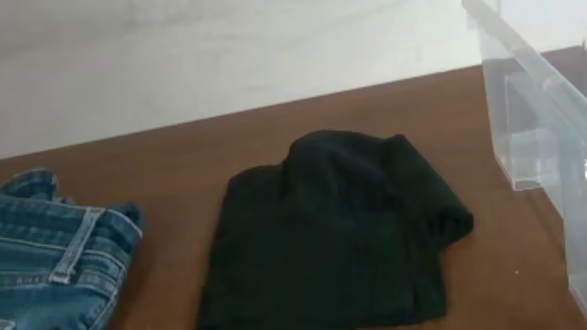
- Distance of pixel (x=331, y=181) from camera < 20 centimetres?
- Nope
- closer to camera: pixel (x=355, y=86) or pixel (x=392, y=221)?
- Pixel (x=392, y=221)
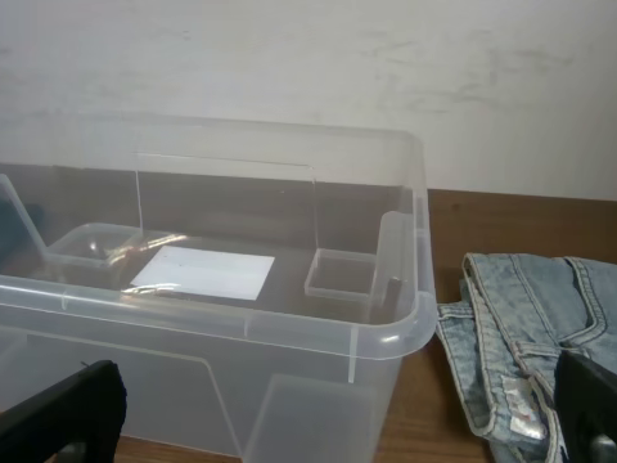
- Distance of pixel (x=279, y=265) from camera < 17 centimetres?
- Nope
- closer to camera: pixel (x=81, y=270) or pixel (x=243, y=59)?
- Pixel (x=81, y=270)
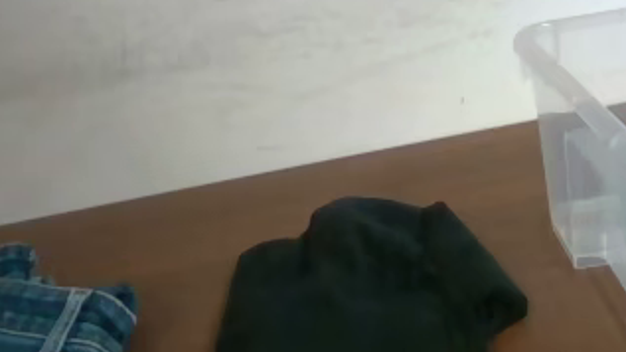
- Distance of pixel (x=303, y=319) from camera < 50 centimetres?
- Yep
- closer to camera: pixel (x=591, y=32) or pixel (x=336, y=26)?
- Pixel (x=591, y=32)
